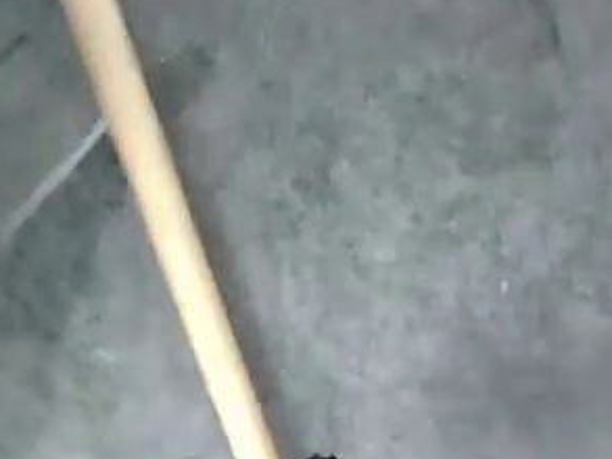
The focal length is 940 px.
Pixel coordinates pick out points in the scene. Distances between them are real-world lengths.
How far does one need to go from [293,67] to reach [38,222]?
1.66 inches

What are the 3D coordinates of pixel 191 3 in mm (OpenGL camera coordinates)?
(-14, 27, -122)

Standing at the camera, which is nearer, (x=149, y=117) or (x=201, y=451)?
(x=149, y=117)

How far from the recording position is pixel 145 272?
13.7cm

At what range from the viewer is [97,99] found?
12.8cm

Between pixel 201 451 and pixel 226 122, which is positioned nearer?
pixel 226 122

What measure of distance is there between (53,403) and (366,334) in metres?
0.050

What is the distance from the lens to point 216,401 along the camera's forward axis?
5.66 inches

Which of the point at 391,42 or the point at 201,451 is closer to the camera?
the point at 391,42

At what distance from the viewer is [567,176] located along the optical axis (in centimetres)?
12.4

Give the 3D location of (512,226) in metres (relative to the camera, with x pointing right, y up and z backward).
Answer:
(0.028, 0.001, -0.127)

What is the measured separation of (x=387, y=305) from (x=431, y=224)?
14mm

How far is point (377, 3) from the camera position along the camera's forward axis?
119 mm

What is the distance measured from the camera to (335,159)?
5.00 inches

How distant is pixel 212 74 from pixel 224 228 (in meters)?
0.021

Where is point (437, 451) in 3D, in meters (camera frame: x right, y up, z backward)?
(0.020, -0.034, -0.142)

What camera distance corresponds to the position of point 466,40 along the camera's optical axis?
0.391 feet

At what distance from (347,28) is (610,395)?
0.213 ft

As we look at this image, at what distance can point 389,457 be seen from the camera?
0.473ft

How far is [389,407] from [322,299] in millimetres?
21

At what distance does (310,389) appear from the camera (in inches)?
5.56
